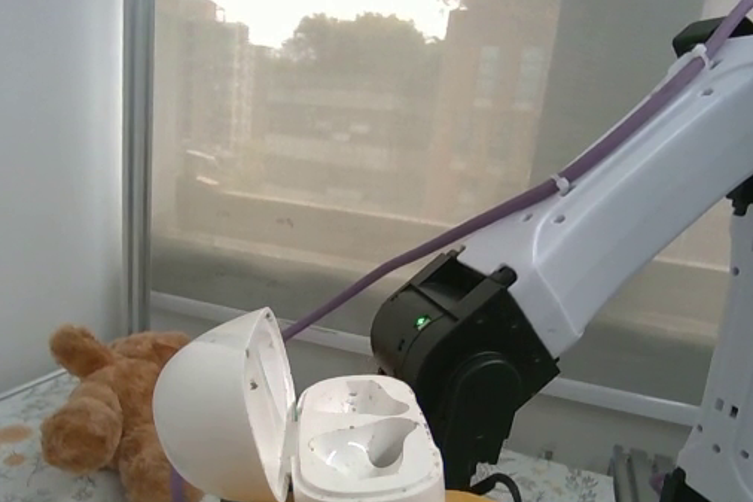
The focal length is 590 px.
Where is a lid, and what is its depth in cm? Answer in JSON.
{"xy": [220, 408], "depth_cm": 7.5}
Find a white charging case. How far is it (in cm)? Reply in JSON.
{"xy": [362, 472], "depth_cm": 7.4}
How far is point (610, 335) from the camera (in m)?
0.77
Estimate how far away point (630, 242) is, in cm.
27.4
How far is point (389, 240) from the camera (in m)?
0.84
